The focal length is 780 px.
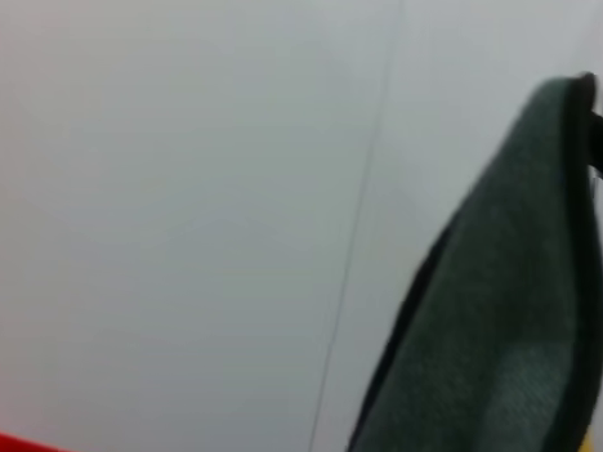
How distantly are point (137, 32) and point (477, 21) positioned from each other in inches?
18.06

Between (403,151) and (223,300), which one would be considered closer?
(223,300)

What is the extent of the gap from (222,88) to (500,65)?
1.361 feet

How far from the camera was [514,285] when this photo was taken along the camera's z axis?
17.4cm

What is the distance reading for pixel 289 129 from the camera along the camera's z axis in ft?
2.348

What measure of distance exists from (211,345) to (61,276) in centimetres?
14.0

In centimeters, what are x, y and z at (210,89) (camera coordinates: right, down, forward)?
(-7.6, -11.5, 66.3)

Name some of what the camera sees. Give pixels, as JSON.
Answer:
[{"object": "towel", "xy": [499, 368]}]

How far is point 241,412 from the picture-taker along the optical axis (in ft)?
2.135

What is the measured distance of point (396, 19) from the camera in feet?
2.734

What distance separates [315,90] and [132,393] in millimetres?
329

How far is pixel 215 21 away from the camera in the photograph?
677mm

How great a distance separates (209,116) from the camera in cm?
65.9

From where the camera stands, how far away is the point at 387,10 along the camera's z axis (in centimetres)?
82.6

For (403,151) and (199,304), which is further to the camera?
(403,151)

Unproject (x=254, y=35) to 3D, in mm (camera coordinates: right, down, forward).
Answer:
(-42, -170, 703)

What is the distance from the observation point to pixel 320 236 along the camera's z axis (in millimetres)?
727

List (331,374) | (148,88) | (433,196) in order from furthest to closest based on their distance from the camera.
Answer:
(433,196), (331,374), (148,88)
